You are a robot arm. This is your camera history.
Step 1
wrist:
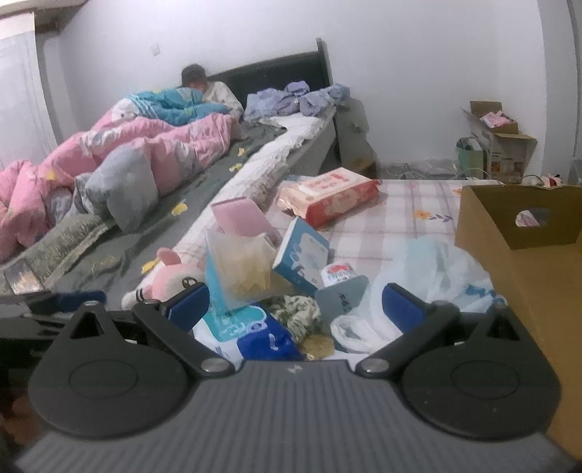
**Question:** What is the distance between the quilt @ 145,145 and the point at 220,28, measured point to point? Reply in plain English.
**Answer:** As the crow flies, the quilt @ 145,145 to the point at 220,28 is 178.2 centimeters.

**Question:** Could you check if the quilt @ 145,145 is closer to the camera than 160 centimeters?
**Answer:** Yes

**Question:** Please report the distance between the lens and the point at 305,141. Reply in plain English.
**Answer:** The depth of the point at 305,141 is 102.7 centimeters.

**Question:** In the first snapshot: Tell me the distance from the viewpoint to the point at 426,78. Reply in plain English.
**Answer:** The camera is separated from the point at 426,78 by 149.9 centimeters.

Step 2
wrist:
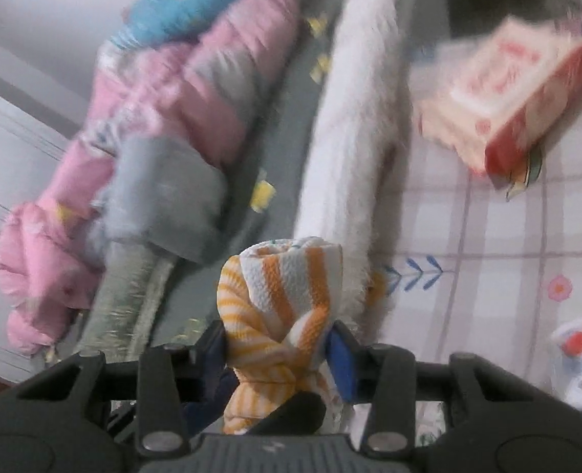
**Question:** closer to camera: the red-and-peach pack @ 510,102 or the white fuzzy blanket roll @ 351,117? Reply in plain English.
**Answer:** Between the red-and-peach pack @ 510,102 and the white fuzzy blanket roll @ 351,117, the one that comes first in depth is the red-and-peach pack.

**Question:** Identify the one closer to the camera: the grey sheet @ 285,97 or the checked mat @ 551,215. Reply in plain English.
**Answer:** Measured from the camera, the closer of the grey sheet @ 285,97 and the checked mat @ 551,215 is the checked mat.

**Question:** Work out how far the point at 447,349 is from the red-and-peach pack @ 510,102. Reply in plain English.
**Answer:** The point at 447,349 and the red-and-peach pack @ 510,102 sit about 23.0 centimeters from each other.

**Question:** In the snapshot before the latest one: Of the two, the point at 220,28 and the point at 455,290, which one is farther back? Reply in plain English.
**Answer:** Checking the point at 220,28 against the point at 455,290, the farther from the camera turns out to be the point at 220,28.

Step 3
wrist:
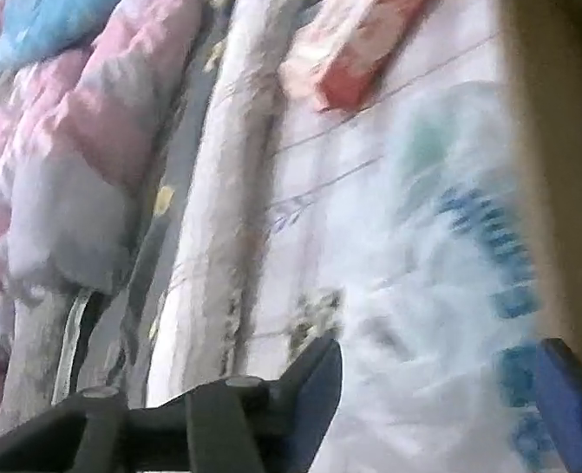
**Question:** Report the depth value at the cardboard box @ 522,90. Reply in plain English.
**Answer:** The camera's distance to the cardboard box @ 522,90 comes out to 29.8 centimeters.

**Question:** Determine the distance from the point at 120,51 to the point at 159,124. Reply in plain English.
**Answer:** The estimated distance from the point at 159,124 to the point at 120,51 is 27.8 centimeters.

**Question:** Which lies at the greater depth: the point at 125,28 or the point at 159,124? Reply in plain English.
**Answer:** Given the point at 125,28 and the point at 159,124, the farther one from the lens is the point at 125,28.

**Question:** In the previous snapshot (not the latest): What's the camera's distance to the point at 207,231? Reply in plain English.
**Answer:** From the lens, the point at 207,231 is about 60.2 centimeters away.

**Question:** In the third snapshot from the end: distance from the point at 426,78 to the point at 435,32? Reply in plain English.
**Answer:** A string stretched from the point at 426,78 to the point at 435,32 would measure 35.8 centimeters.

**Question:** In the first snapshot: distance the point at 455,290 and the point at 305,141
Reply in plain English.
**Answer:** The segment joining the point at 455,290 and the point at 305,141 has a length of 92.1 centimeters.

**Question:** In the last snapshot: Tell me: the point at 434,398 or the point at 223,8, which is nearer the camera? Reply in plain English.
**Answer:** Checking the point at 434,398 against the point at 223,8, the one with less depth is the point at 434,398.

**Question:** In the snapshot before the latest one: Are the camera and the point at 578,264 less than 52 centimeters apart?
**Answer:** Yes

